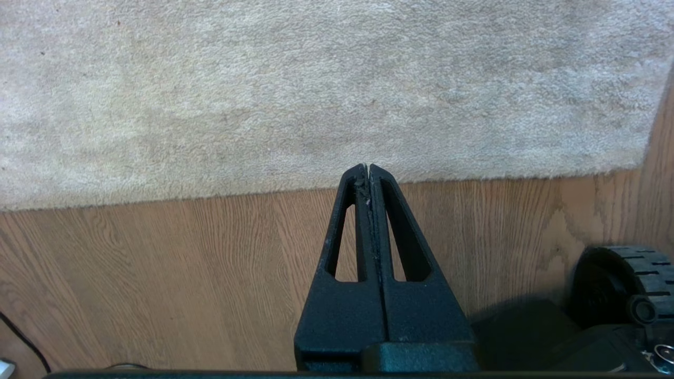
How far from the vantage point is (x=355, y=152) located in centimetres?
44.8

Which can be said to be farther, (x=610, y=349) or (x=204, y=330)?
(x=204, y=330)

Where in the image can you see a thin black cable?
[23, 337]

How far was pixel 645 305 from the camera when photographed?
0.334 metres

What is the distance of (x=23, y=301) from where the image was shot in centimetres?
61.0

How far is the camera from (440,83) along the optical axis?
15.91 inches

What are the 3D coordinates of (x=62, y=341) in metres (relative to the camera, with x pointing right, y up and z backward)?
(-0.526, -0.279, -0.649)

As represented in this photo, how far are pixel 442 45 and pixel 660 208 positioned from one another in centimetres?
38.7

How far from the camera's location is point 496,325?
0.477 meters

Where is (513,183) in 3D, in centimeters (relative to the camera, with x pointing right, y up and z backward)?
(24.6, 1.8, -46.0)

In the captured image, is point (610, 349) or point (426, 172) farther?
point (426, 172)

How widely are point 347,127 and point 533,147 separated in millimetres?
238

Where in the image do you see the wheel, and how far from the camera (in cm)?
(621, 279), 41.6 cm

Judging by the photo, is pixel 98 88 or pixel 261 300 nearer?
pixel 98 88

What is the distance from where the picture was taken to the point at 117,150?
469 mm

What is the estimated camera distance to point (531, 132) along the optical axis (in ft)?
1.369

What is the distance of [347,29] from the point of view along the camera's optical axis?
1.266 feet

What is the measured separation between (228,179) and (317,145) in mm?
137

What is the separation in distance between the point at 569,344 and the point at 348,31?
411 millimetres
